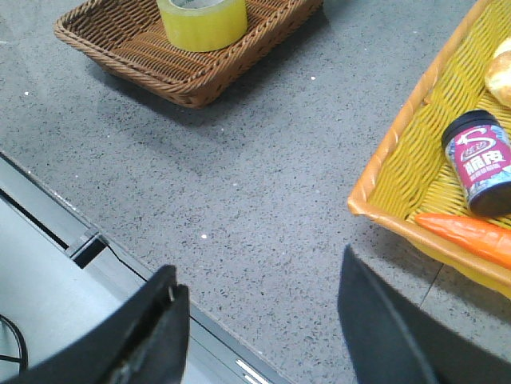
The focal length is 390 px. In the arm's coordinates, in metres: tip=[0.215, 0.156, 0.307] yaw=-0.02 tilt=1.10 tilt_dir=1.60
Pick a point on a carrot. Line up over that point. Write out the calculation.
Carrot: at (487, 240)
Going straight down, the gripper lands: below the picture
Error right in the picture ≈ 0.150 m
Error up in the picture ≈ 0.105 m
Picture right, in the arm's axes = (cos(yaw), sin(yaw)) = (cos(-0.02), sin(-0.02)) = (1.000, -0.020)
Picture up, in the arm's axes = (-sin(yaw), cos(yaw)) = (0.020, 1.000)
Move = error right × picture right + error up × picture up = 0.150 × (1.000, -0.020) + 0.105 × (0.020, 1.000) = (0.152, 0.102) m
Target = tip + move = (0.215, 0.156) + (0.152, 0.102) = (0.367, 0.258) m
Length of the move = √(0.152² + 0.102²) = 0.183 m
Lined up before the move (within 0.02 m)? 0.183 ≥ 0.02, so no
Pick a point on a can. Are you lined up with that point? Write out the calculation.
Can: at (474, 140)
Going straight down, the gripper lands: below the picture
Error right in the picture ≈ 0.164 m
Error up in the picture ≈ 0.186 m
Picture right, in the arm's axes = (cos(yaw), sin(yaw)) = (cos(-0.02), sin(-0.02)) = (1.000, -0.020)
Picture up, in the arm's axes = (-sin(yaw), cos(yaw)) = (0.020, 1.000)
Move = error right × picture right + error up × picture up = 0.164 × (1.000, -0.020) + 0.186 × (0.020, 1.000) = (0.168, 0.183) m
Target = tip + move = (0.215, 0.156) + (0.168, 0.183) = (0.383, 0.339) m
Length of the move = √(0.168² + 0.183²) = 0.248 m
Lined up (within 0.02 m)? 0.248 ≥ 0.02, so no
